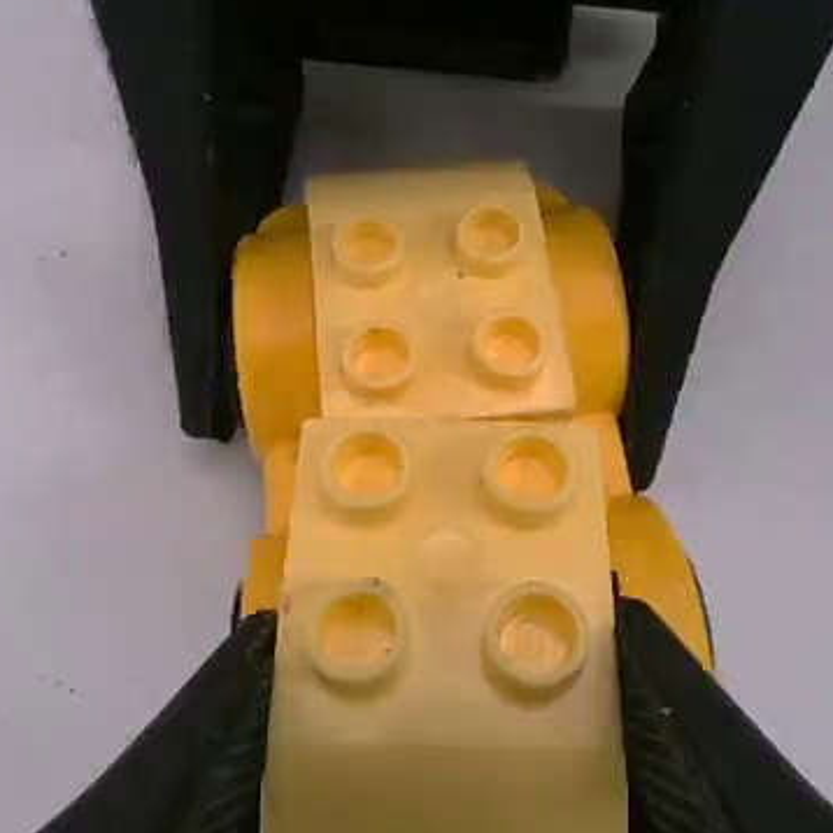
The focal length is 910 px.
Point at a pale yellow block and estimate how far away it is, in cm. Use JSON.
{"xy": [447, 701], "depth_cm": 8.1}
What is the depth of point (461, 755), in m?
0.079
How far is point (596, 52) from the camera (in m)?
0.193
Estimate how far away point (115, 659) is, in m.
0.136
